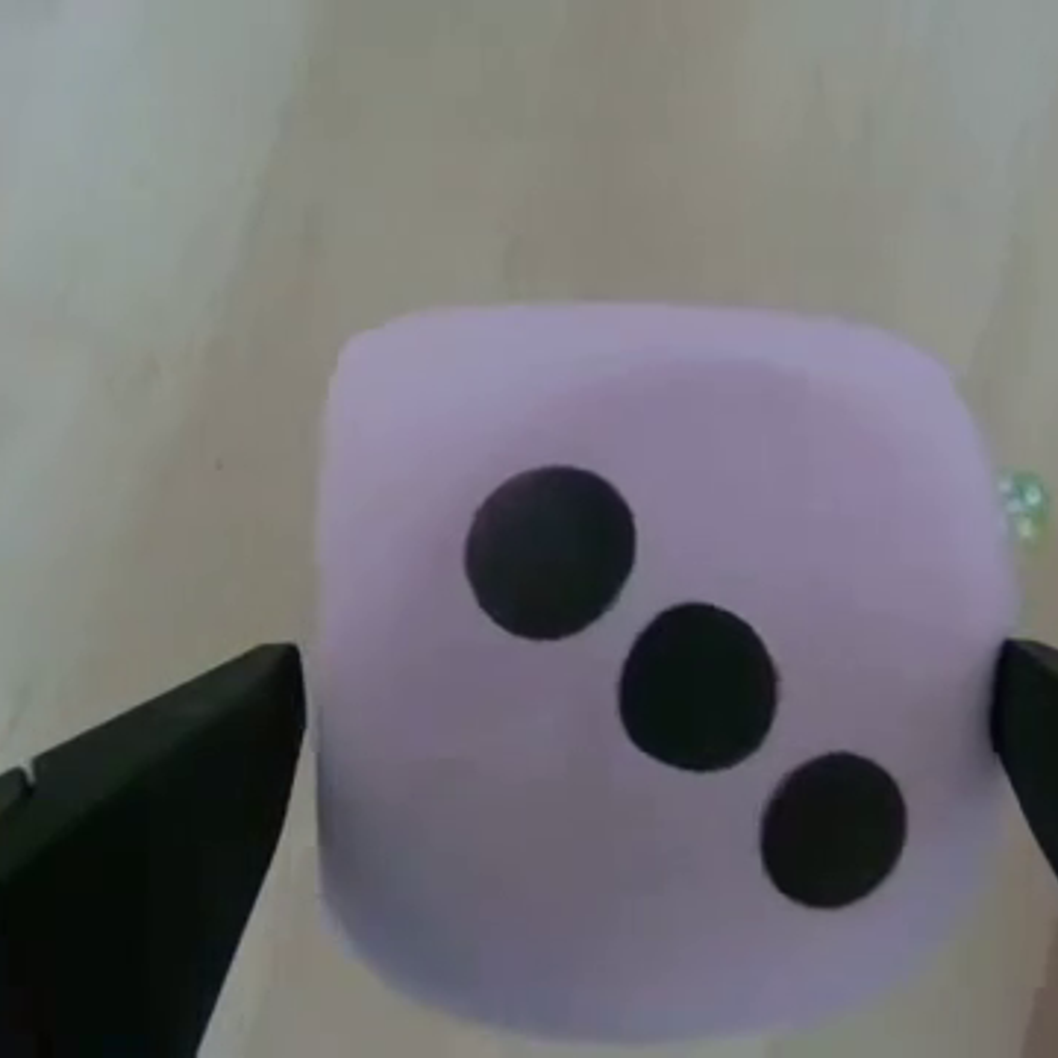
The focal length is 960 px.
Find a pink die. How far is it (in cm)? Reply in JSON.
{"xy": [645, 706], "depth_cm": 10.9}
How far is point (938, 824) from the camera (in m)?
0.106
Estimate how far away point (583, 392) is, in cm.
11.2
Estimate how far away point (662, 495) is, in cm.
11.2
